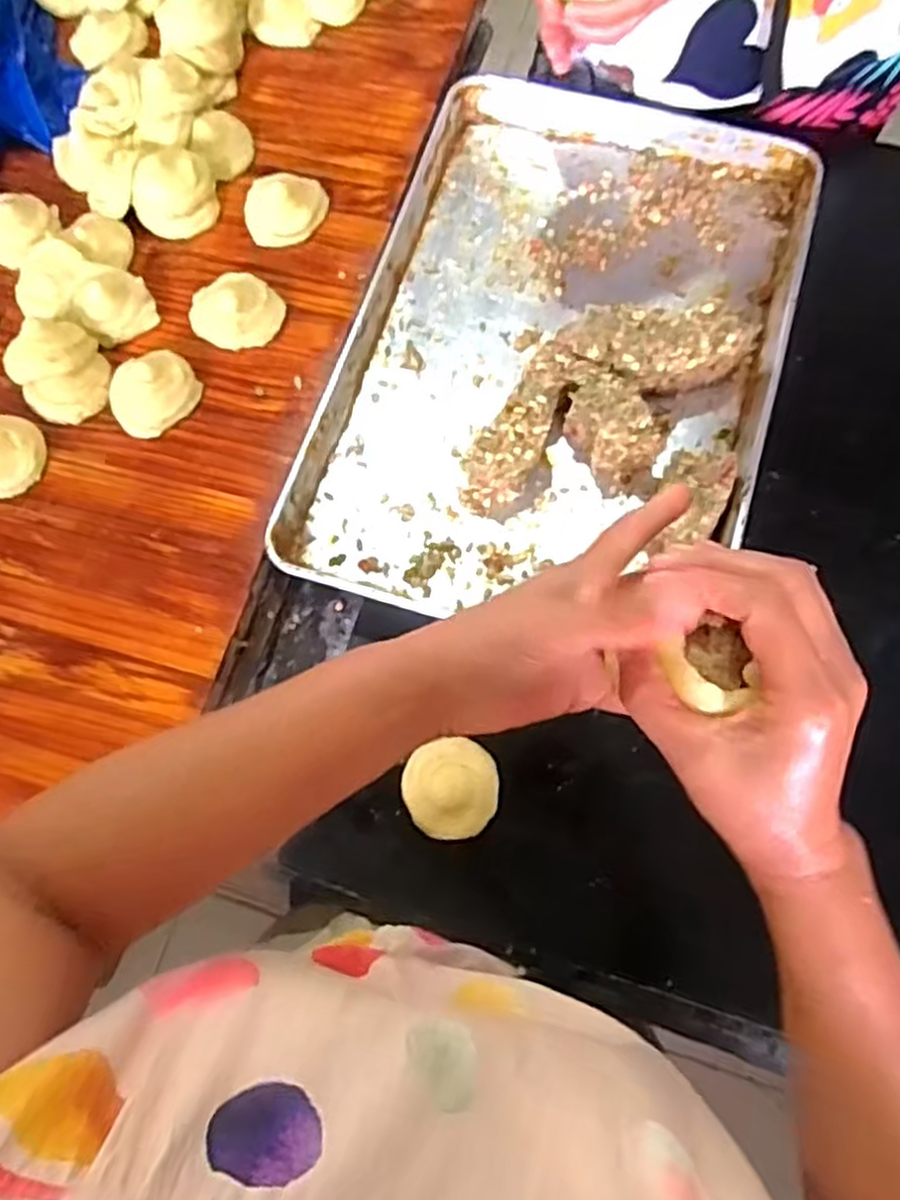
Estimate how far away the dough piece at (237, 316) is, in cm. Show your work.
Edge pixels: (188, 311), (286, 311)
Real size ≈ 9.7 cm
Apparent size = 286 − 188 = 98 px
Focal length ≈ 770 px
Depth = focal length × real size / apparent size = 770 × 9.7 / 98 = 76.2 cm
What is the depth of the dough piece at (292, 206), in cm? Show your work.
Edge pixels: (243, 210), (328, 210)
Real size ≈ 9.0 cm
Apparent size = 328 − 243 = 85 px
Depth = focal length × real size / apparent size = 770 × 9.0 / 85 = 81.5 cm
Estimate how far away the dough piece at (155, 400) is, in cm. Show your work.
Edge pixels: (114, 418), (191, 367)
Real size ≈ 8.9 cm
Apparent size = √((191 − 114)² + (418 − 367)²) = 92 px
Depth = focal length × real size / apparent size = 770 × 8.9 / 92 = 74.5 cm
